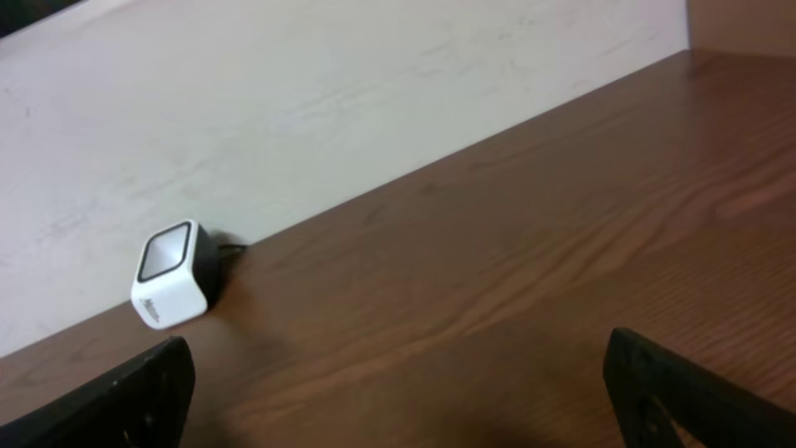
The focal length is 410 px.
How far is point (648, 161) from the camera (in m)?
0.414
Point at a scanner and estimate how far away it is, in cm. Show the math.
Pixel: (174, 274)
Opposite edges: (131, 297), (219, 253)
Apparent size = √((219 − 131)² + (297 − 253)²) = 98 px
Real size ≈ 12.1 cm
Distance = focal length × real size / apparent size = 410 × 12.1 / 98 = 50.6 cm
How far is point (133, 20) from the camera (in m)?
0.478
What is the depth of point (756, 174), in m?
0.341
